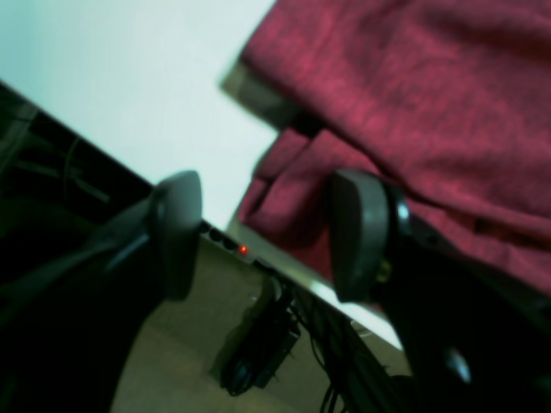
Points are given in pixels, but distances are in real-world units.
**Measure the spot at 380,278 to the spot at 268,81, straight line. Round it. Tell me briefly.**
~0.08 m

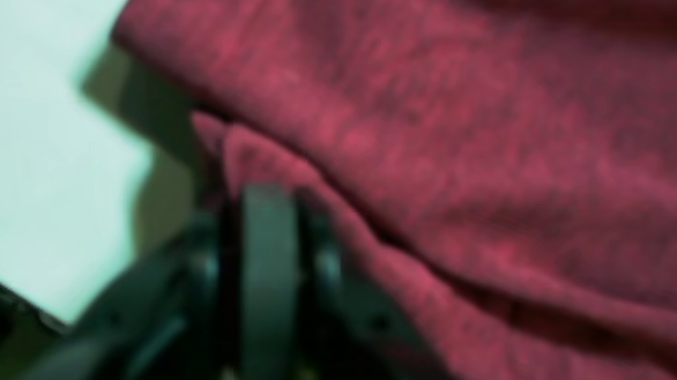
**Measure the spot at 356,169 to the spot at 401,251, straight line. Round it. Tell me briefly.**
~0.02 m

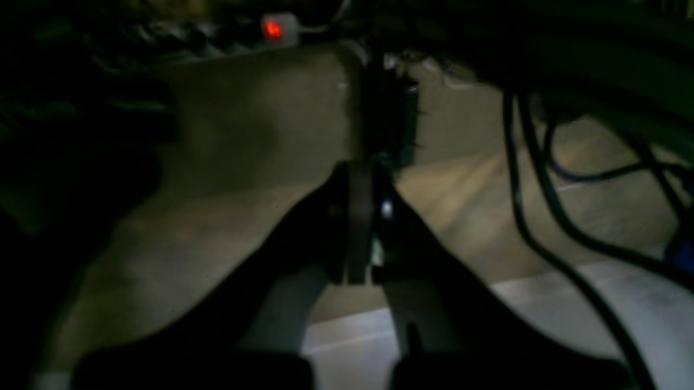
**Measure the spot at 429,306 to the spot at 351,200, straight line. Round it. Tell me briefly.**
~0.04 m

